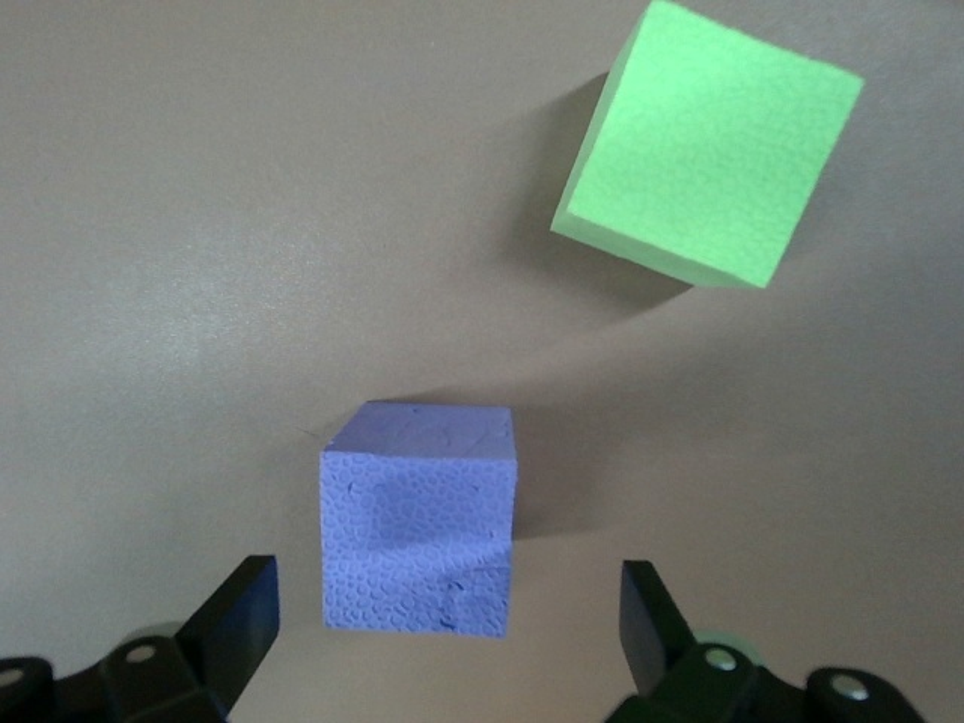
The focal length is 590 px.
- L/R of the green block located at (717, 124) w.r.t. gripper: right
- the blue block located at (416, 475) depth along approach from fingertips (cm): 1.3
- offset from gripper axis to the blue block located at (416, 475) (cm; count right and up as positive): -1.1, 2.9
